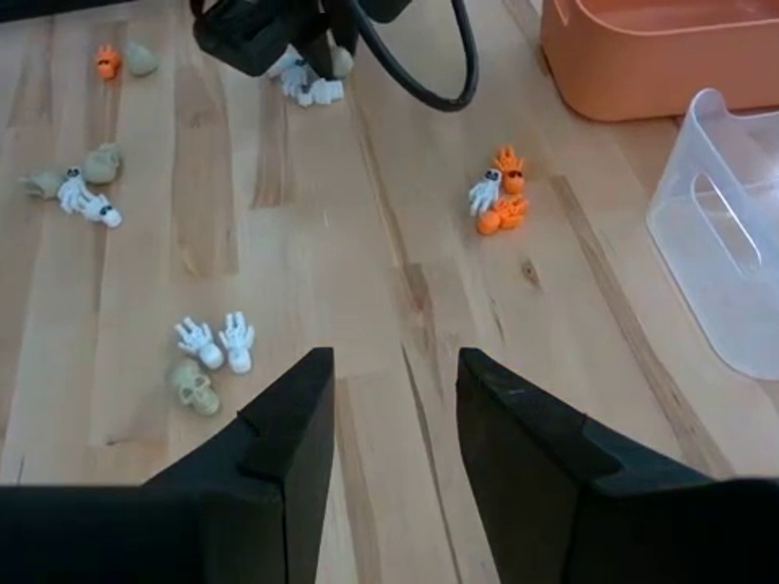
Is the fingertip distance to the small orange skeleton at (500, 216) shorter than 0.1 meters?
no
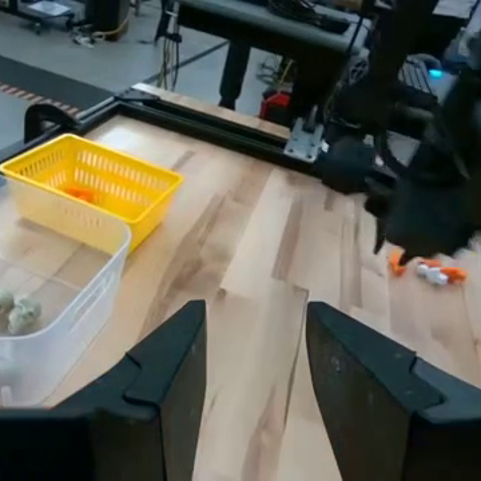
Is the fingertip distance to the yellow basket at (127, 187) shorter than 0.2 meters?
no
